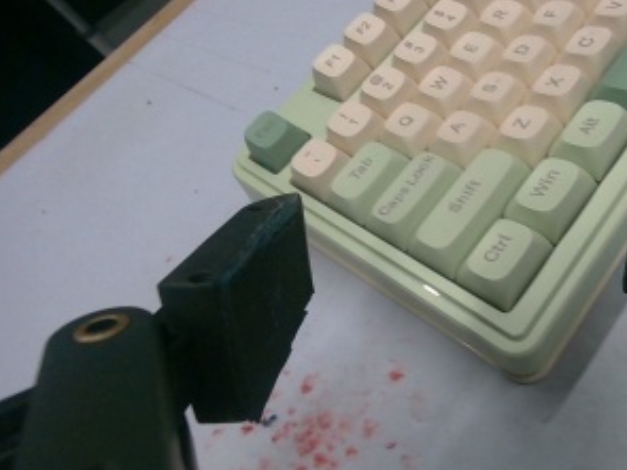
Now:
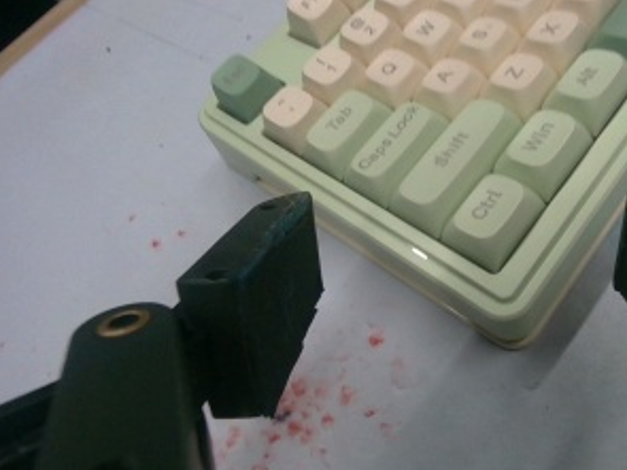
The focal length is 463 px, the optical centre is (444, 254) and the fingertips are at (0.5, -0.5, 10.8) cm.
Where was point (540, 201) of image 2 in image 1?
[548, 244]
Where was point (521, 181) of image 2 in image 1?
[530, 226]
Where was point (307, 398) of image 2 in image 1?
[331, 431]
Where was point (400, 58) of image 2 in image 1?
[416, 111]
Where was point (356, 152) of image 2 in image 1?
[376, 199]
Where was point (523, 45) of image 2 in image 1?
[530, 98]
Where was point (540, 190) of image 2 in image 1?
[548, 233]
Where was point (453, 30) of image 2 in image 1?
[465, 85]
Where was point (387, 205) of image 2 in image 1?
[406, 248]
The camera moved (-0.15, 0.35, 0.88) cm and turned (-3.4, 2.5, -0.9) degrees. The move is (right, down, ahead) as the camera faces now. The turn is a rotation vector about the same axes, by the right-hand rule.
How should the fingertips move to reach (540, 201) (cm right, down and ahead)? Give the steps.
In image 1: (548, 244)
Lens distortion: small
With the camera's turn undone = (548, 244) rotated by (3.4, -2.5, 0.9) degrees = (528, 218)
Parallax in y = 218 - 201 = 17 px
Pixels from centre = 218 - 254 = -36 px
Depth = (focal length * move down - pixels from centre * move ahead) / parallax = (463 * 0.35 - (-36) * 0.88) / 17 = (162.05 - (-31.68)) / 17 = 193.73 / 17 = 11.4 cm
Right of the camera = (x - centre x) * depth / focal length = (540 - 444) * 11.4 / 463 = 2.4 cm
Down from the camera = (y - centre y) * depth / focal length = (201 - 254) * 11.4 / 463 = -1.3 cm
Offset = (right, down, depth) - fingertips = (2.4, -1.3, 11.4) - (0.5, -0.5, 10.8) = (1.9, -0.8, 0.6) cm
If I closed now, would that point be between the fingertips? maybe
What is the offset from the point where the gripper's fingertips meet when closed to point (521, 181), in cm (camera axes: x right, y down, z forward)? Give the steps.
In image 1: (530, 226)
Lens distortion: small
With the camera's turn undone = (530, 226) rotated by (3.4, -2.5, 0.9) degrees = (510, 200)
Parallax in y = 200 - 181 = 19 px
Pixels from centre = 200 - 254 = -54 px
Depth = (focal length * move down - pixels from centre * move ahead) / parallax = (463 * 0.35 - (-54) * 0.88) / 19 = (162.05 - (-47.52)) / 19 = 209.57 / 19 = 11.0 cm
Right of the camera = (x - centre x) * depth / focal length = (521 - 444) * 11.0 / 463 = 1.8 cm
Down from the camera = (y - centre y) * depth / focal length = (181 - 254) * 11.0 / 463 = -1.7 cm
Offset = (right, down, depth) - fingertips = (1.8, -1.7, 11.0) - (0.5, -0.5, 10.8) = (1.3, -1.2, 0.2) cm
If I closed now, would that point be between the fingertips? maybe
